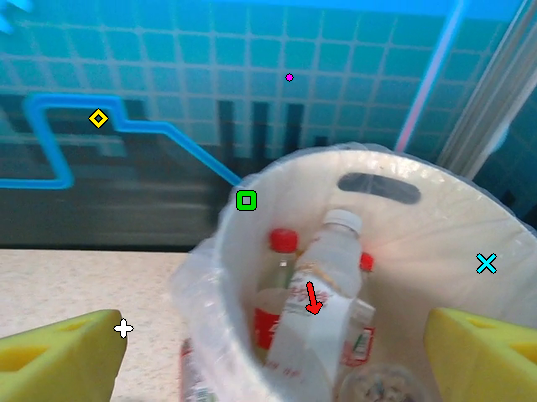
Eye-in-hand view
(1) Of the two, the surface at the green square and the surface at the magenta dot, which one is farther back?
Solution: the surface at the magenta dot
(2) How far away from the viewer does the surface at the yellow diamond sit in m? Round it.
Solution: 0.41 meters
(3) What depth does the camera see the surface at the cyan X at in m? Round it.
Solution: 0.30 meters
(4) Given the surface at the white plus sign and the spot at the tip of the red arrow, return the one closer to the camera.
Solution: the surface at the white plus sign
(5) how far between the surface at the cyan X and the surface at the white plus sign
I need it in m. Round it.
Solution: 0.32 meters
